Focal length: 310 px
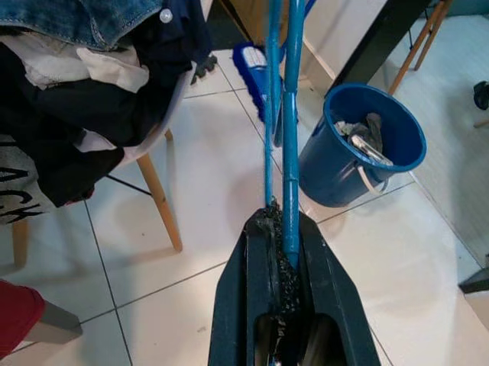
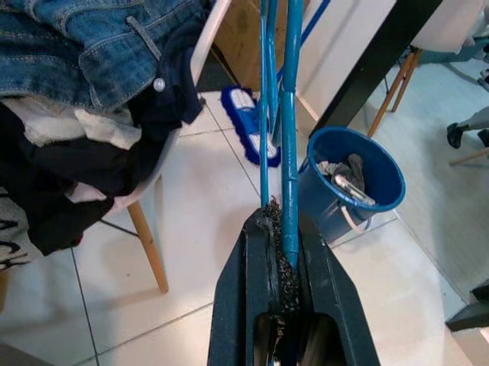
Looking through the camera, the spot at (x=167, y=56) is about 0.318 metres away.
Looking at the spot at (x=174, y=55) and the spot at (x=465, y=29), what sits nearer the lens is the spot at (x=174, y=55).
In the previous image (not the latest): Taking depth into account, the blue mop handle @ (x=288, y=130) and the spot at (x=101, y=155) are 0.321 metres apart.
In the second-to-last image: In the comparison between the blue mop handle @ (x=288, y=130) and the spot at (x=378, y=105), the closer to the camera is the blue mop handle @ (x=288, y=130).
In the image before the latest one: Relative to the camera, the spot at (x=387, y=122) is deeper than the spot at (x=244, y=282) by 0.872 metres.
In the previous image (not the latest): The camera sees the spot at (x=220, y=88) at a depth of 1.138 metres.
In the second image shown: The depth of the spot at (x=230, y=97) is 1.231 metres.
